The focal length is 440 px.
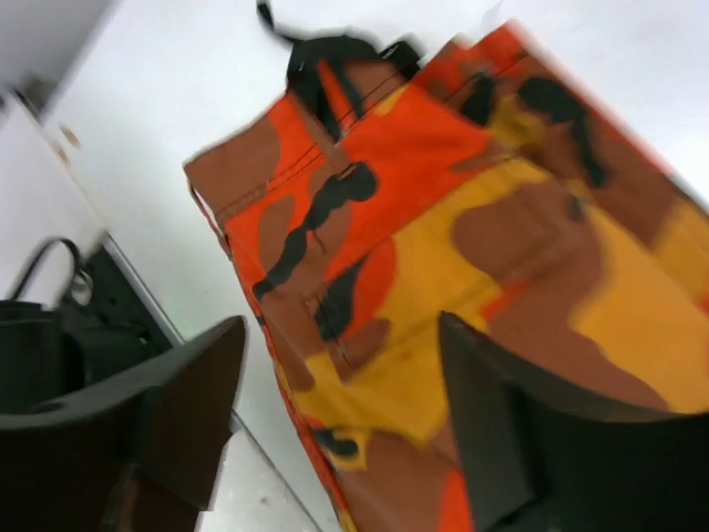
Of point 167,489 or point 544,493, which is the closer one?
point 544,493

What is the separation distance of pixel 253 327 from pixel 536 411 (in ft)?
0.901

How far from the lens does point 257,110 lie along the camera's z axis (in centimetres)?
34.0

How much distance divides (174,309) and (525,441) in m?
0.328

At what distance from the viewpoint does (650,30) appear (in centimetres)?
24.2

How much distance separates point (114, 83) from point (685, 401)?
1.600 ft

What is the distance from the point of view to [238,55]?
35.2cm

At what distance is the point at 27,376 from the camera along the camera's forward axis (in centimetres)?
24.1

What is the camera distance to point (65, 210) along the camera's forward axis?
413mm

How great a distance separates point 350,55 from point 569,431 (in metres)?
0.269

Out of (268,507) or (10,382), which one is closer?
(10,382)

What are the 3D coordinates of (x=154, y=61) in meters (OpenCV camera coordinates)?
(-0.181, -0.186, 0.389)

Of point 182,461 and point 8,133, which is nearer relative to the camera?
point 182,461

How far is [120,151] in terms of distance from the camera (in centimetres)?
39.5

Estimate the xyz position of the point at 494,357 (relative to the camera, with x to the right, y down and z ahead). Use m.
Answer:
(0.033, 0.021, 0.104)

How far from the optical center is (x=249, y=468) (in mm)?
316

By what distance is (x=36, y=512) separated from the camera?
59 mm

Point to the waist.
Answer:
(266, 161)
